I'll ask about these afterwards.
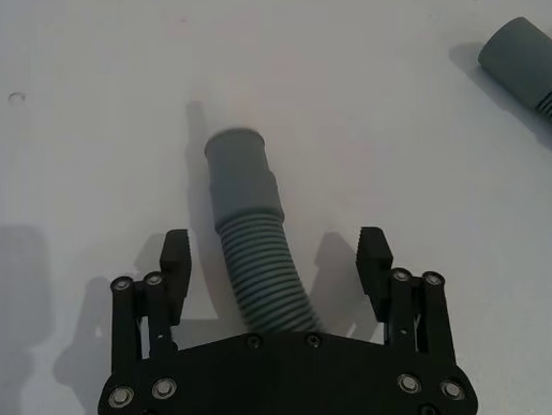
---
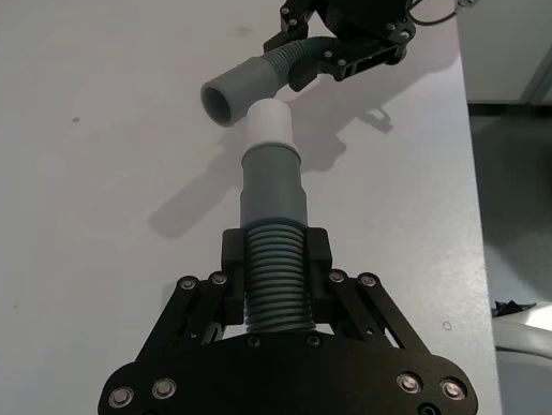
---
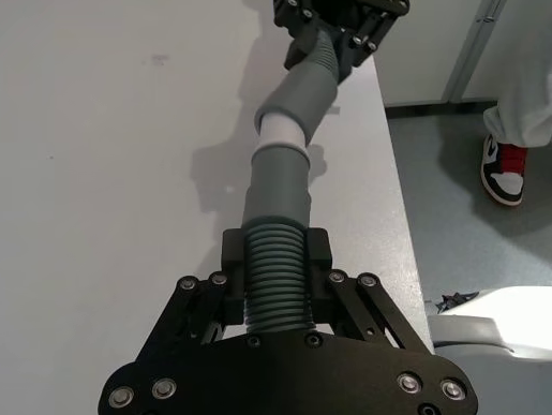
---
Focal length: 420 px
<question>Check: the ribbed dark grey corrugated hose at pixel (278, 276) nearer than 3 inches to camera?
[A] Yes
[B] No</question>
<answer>B</answer>
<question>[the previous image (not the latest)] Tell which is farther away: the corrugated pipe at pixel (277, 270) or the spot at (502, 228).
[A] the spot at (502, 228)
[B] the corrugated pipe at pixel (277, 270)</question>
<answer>A</answer>
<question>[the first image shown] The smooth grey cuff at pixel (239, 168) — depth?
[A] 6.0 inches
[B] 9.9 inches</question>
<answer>A</answer>
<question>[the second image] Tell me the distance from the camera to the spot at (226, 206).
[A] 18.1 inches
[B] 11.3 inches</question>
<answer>B</answer>
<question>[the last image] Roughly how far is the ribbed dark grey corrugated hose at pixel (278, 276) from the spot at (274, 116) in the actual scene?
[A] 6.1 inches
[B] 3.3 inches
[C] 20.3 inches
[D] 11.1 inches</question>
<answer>B</answer>
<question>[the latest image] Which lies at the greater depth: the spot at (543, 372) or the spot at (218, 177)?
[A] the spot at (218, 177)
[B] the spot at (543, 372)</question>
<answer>B</answer>
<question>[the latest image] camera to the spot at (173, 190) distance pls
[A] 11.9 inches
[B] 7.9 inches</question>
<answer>A</answer>
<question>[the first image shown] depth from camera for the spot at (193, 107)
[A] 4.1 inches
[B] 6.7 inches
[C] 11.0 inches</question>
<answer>B</answer>
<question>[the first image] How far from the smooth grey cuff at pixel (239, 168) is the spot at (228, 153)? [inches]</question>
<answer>0.3 inches.</answer>
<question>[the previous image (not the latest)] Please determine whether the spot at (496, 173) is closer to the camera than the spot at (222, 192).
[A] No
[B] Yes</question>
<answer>A</answer>
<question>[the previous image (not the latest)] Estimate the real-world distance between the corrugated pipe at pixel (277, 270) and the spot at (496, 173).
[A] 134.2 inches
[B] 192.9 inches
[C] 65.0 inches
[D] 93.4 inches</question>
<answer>C</answer>
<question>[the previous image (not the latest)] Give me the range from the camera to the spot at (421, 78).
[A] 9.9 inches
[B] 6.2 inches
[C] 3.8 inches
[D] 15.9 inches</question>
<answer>D</answer>
